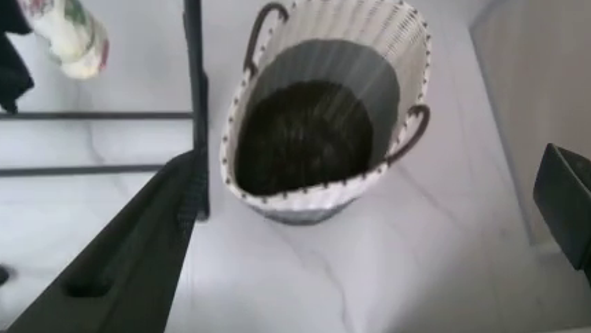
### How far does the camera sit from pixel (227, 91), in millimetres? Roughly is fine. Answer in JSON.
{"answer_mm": 1257}

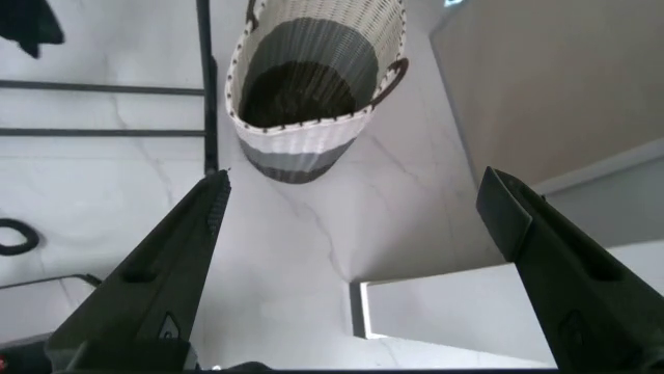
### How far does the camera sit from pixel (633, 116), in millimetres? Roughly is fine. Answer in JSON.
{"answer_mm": 841}

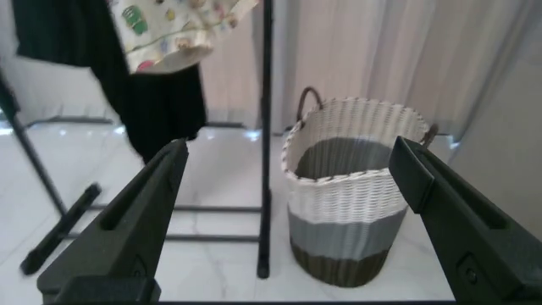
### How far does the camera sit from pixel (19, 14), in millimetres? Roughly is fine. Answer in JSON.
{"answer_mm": 447}

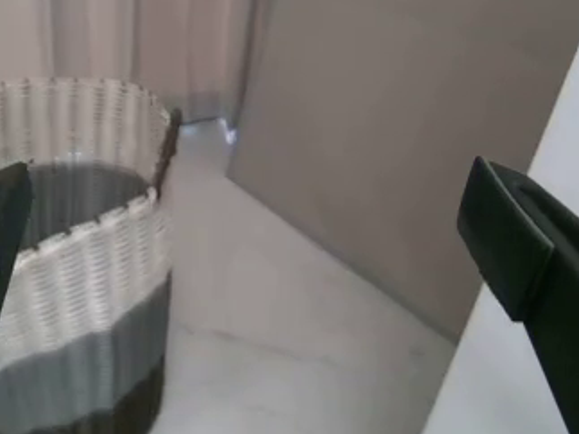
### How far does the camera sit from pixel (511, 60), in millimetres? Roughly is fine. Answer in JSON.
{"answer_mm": 1044}

